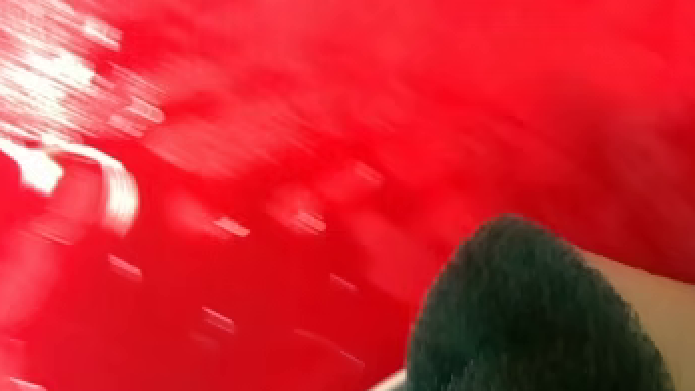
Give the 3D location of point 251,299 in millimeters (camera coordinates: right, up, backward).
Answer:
(-15, -17, -109)

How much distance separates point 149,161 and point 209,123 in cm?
1.1

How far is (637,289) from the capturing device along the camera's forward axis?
0.327 feet

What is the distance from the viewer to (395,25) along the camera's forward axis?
10.9 cm

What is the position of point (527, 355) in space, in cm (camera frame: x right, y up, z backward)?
(2.2, -2.0, -7.8)

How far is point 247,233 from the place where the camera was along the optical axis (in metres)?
0.11

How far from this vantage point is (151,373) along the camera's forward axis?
0.11 metres

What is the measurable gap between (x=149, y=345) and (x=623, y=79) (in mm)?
90

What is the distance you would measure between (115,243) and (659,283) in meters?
0.09

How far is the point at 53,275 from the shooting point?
0.11 metres

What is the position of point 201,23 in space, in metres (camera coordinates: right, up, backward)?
(-0.023, 0.028, -0.111)

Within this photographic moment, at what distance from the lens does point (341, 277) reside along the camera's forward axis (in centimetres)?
10.8

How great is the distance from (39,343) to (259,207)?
0.04m

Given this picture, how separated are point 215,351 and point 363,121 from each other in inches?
1.75

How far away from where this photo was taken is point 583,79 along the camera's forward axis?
0.11 m

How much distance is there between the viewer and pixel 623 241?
0.11 metres

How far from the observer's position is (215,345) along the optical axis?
4.29 inches

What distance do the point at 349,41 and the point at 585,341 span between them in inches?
2.43
